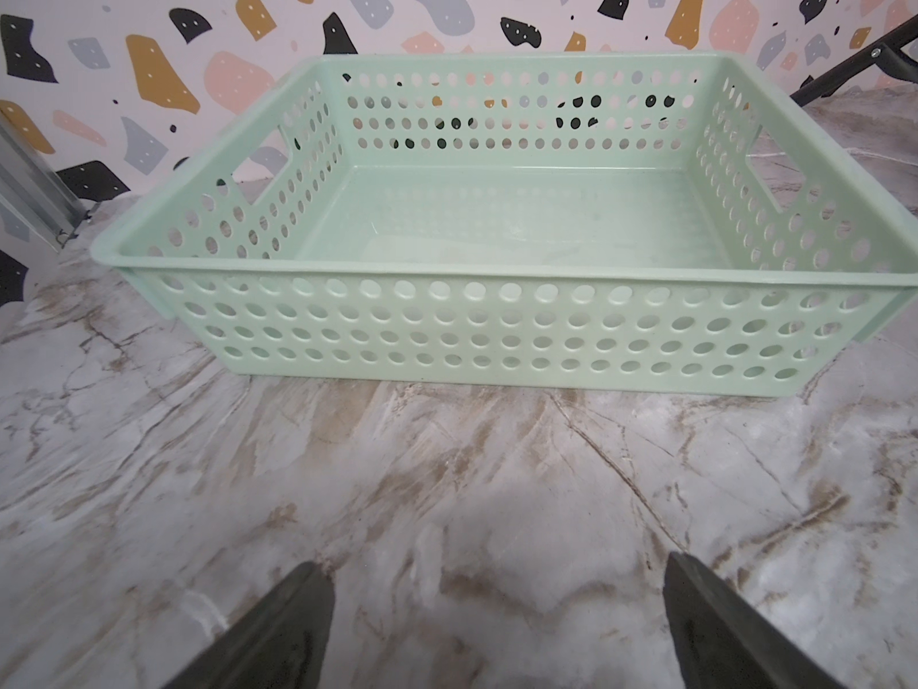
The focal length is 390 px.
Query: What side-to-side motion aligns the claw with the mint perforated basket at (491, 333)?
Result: Left by 0.3cm
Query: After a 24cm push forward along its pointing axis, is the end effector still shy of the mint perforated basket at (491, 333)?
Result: No
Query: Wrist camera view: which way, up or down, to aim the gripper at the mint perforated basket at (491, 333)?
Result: Up
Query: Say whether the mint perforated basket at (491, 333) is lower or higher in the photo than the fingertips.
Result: Higher
